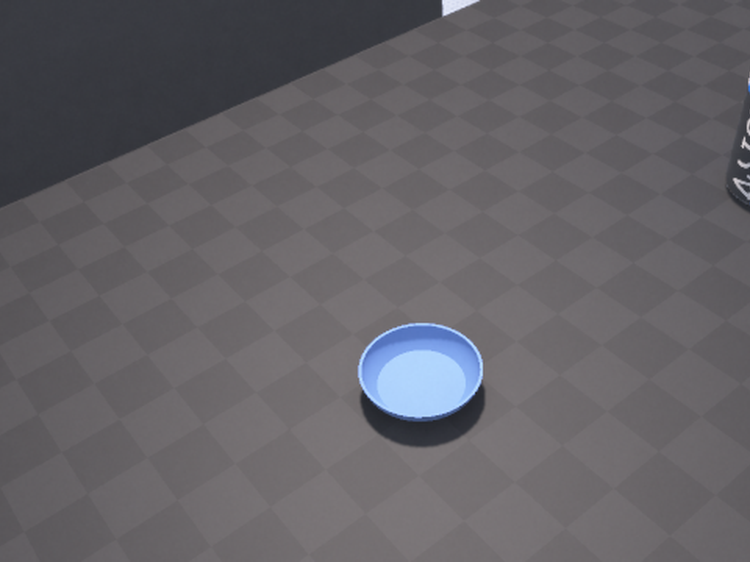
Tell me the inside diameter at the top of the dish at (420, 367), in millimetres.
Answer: about 52 mm
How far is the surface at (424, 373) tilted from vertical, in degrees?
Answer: about 90 deg
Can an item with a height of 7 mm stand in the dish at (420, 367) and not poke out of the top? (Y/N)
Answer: Y
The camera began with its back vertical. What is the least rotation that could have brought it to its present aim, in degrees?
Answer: about 43 deg
